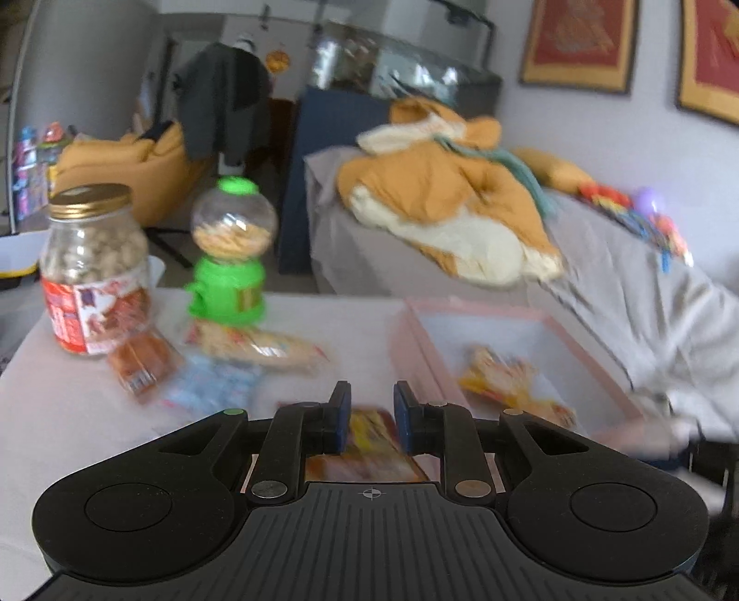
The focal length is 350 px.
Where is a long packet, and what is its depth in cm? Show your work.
Position in the image: (254, 347)
Edge pixels: (254, 365), (261, 329)
Apparent span = sqrt((261 - 254)^2 + (365 - 329)^2) = 37 px
Actual span: about 3.1 cm
Depth = focal length * actual span / apparent span = 350 * 3.1 / 37 = 29.3 cm
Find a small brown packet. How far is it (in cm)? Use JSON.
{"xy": [138, 364], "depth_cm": 22.7}
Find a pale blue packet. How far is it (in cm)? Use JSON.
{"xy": [208, 383], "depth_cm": 24.6}
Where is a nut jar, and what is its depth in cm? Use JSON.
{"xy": [93, 268], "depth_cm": 21.4}
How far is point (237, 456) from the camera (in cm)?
7.8
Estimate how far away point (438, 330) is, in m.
0.361
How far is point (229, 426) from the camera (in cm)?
8.3
